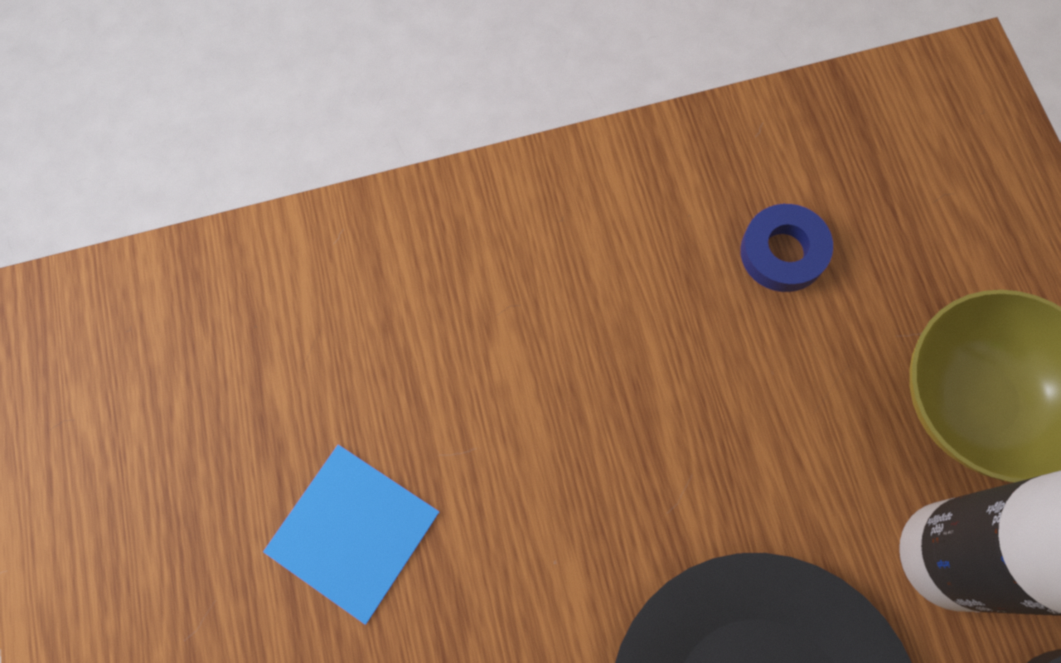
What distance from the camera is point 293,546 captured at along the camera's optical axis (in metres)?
0.630

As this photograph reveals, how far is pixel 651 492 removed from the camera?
630 millimetres

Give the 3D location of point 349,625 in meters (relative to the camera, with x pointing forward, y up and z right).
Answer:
(0.614, -0.212, -0.131)

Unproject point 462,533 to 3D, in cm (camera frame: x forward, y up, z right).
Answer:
(62.9, -14.9, -5.0)

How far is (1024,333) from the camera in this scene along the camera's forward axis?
62.8cm

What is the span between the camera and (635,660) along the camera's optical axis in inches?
23.00

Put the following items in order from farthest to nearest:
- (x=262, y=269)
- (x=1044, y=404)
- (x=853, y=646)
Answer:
(x=262, y=269), (x=1044, y=404), (x=853, y=646)

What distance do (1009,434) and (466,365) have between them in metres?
0.408

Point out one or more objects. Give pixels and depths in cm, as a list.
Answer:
- bowl (992,383): 63.7 cm

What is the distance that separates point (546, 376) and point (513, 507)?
10.3 centimetres

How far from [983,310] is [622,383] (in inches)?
10.58

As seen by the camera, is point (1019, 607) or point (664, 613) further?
point (664, 613)

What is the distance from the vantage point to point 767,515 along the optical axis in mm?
621

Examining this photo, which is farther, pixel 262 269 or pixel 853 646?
pixel 262 269

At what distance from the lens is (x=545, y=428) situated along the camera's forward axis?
2.129 feet

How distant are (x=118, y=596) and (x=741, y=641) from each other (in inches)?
17.85

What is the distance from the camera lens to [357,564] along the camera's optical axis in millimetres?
624

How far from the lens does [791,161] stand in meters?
0.704
